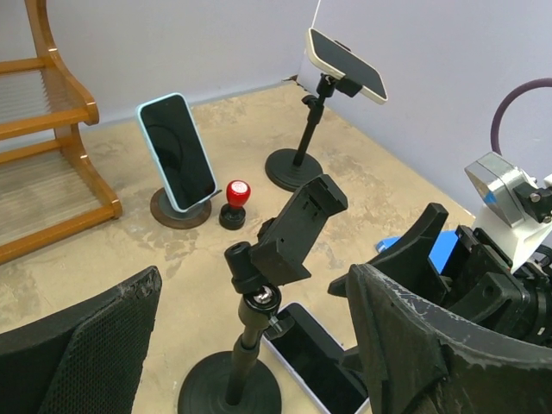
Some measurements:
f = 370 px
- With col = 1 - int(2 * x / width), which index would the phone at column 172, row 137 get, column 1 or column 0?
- Column 1.
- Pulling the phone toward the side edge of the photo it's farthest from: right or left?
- Right.
